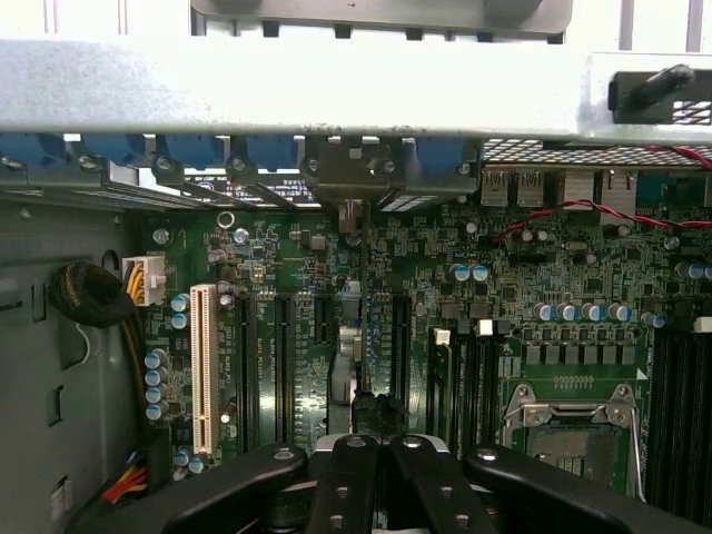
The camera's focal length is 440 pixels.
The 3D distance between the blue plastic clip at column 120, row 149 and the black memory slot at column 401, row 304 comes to 155 millimeters.
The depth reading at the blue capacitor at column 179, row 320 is 223 millimeters.
